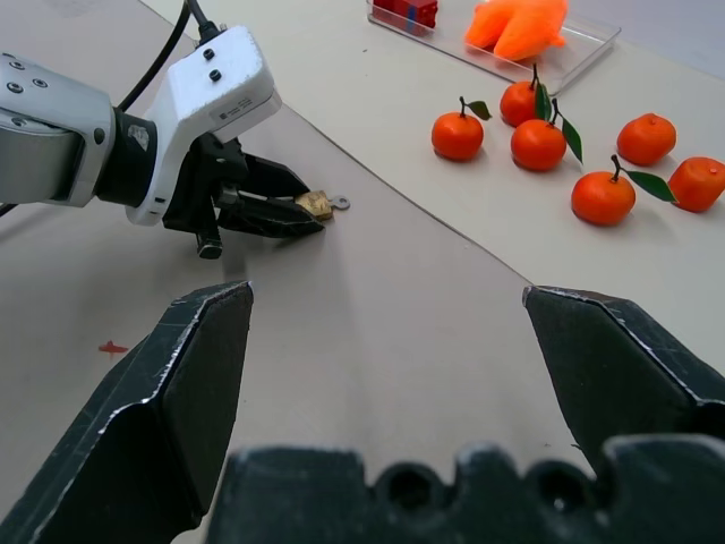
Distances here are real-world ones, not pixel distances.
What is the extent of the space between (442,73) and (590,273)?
26.6 centimetres

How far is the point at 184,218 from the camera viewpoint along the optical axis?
246mm

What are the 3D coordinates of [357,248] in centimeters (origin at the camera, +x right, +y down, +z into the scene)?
(-0.2, -1.5, 30.1)

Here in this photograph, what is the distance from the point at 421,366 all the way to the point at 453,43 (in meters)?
0.387

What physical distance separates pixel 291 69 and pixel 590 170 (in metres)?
0.298

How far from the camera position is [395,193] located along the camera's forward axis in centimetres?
33.9

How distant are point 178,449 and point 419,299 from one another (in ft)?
0.737

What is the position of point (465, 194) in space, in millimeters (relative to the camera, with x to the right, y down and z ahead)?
(80, -58, 341)

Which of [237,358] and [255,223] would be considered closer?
[237,358]

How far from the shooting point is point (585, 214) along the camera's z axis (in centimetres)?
32.3

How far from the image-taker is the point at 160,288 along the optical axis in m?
0.273

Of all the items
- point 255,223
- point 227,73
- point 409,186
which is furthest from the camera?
point 409,186

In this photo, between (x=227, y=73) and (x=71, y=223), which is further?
(x=71, y=223)

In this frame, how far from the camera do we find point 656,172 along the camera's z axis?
365mm

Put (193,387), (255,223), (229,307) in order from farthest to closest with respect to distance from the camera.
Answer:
(255,223)
(229,307)
(193,387)

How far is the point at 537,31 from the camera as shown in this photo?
443 mm

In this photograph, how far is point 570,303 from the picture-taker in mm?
84

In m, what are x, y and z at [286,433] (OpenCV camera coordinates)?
(-0.037, 0.081, 0.220)

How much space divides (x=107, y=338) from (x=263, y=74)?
168 millimetres

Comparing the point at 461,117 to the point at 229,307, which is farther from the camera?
the point at 461,117

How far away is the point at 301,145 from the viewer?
1.211 ft

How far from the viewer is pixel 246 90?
8.28 inches

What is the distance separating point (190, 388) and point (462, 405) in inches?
7.58
